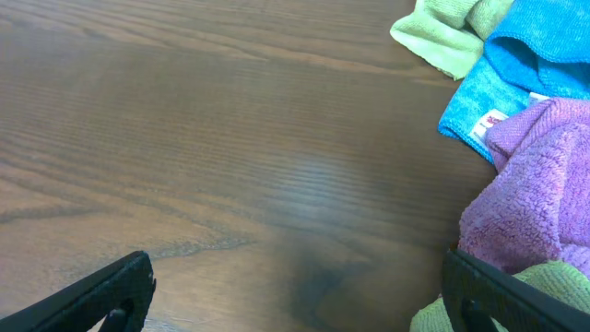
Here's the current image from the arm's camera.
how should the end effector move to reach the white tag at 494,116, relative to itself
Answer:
I'd say 16.6 centimeters right, 0.6 centimeters up and 16.9 centimeters forward.
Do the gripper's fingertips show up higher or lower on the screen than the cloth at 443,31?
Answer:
In the picture, the gripper's fingertips appear lower than the cloth at 443,31.
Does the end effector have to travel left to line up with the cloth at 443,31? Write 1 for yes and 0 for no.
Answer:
0
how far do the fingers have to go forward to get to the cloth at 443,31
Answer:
The cloth at 443,31: 25.2 centimeters.
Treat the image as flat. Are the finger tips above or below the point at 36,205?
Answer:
The finger tips appear below the point at 36,205 in the image.
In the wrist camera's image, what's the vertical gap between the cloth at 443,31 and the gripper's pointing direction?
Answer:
6.9 centimeters up relative to the gripper axis.
